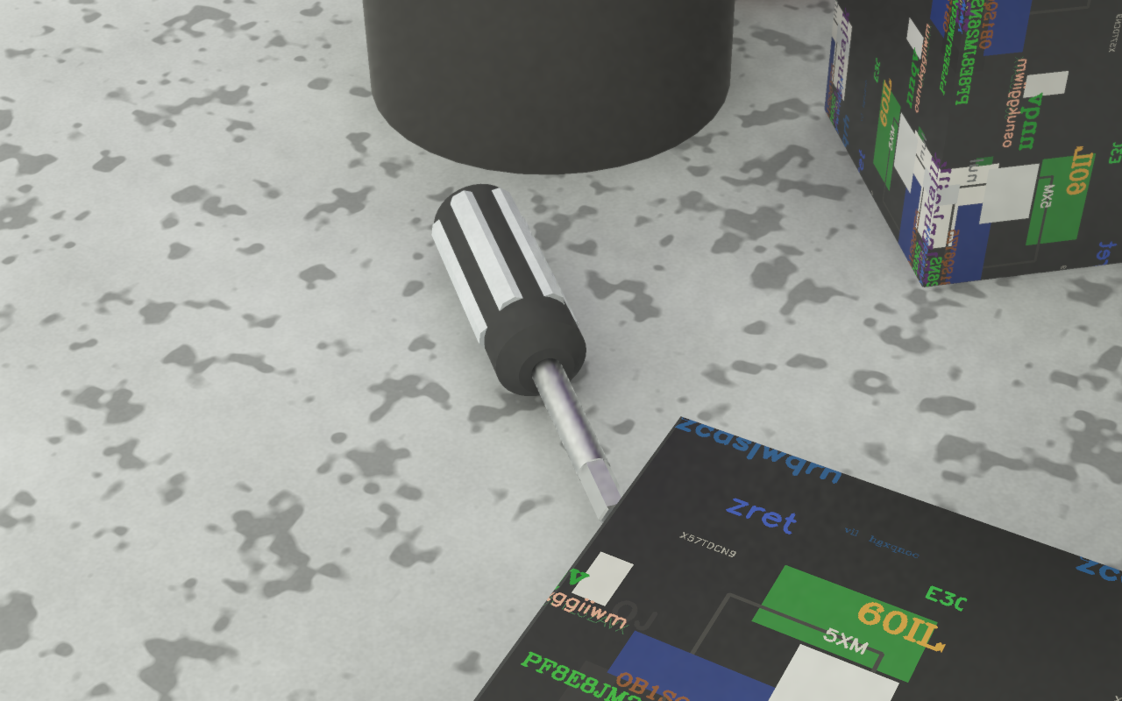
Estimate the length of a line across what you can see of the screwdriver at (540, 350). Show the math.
True span ≈ 1.5 cm
Endpoints: (496, 373), (580, 330)
Span in pixels = √((580 − 496)² + (373 − 330)²) = 94 px
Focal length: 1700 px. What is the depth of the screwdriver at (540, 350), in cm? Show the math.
Depth = focal length × true span ÷ span in pixels = 1700 × 1.5 ÷ 94 = 27.1 cm
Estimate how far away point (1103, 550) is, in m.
0.254
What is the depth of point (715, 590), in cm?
21.2
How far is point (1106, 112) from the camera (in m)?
0.284
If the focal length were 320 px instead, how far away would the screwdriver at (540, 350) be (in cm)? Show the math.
Depth = focal length × true span ÷ span in pixels = 320 × 1.5 ÷ 94 = 5.1 cm
